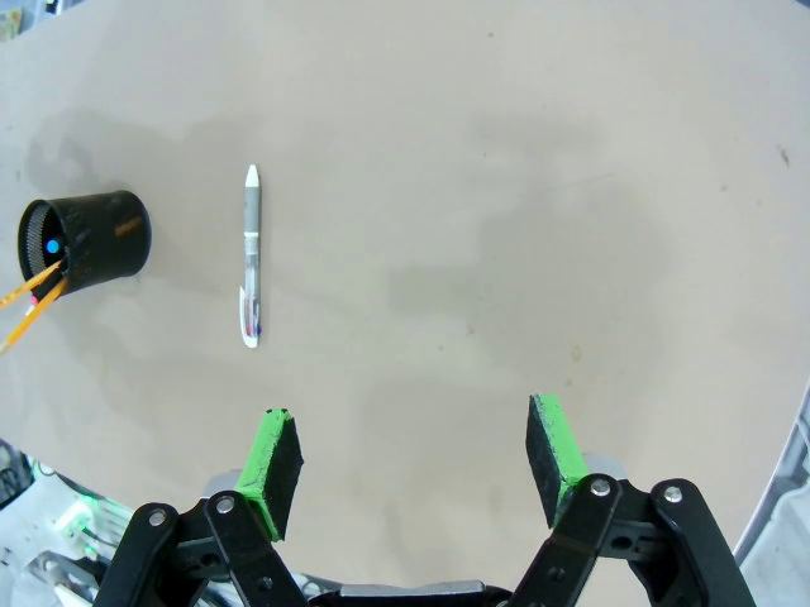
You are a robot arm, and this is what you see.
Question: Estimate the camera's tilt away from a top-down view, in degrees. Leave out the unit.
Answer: 17

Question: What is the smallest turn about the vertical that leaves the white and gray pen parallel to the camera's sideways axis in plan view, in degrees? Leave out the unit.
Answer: 86

